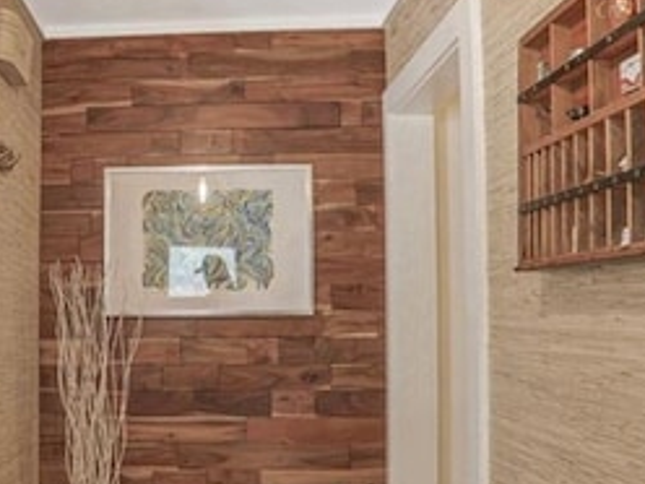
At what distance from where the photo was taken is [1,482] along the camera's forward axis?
2320 mm

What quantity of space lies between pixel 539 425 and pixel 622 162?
0.60m

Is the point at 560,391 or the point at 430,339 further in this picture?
the point at 430,339

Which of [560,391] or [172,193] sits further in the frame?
[172,193]

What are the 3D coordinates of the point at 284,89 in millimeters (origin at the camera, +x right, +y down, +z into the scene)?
(-161, -562, 3185)

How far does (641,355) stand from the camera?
1464 millimetres

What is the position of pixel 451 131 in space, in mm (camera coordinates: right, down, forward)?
(442, -401, 3318)

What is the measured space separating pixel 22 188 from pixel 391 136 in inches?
52.7

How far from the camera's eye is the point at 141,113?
3086mm

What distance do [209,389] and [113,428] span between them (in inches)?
15.3

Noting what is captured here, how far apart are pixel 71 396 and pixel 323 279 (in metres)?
1.02

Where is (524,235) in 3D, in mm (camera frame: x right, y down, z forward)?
(391, -7, 1852)

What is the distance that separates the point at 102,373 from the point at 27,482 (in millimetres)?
466

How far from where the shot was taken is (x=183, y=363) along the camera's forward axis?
9.88ft

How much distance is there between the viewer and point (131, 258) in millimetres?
3010

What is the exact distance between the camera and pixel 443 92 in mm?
2982

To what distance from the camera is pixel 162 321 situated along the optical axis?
302 centimetres

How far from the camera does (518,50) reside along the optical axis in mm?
1939

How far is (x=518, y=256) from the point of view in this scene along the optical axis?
74.3 inches

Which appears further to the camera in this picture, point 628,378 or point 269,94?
point 269,94

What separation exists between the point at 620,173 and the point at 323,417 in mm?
1863
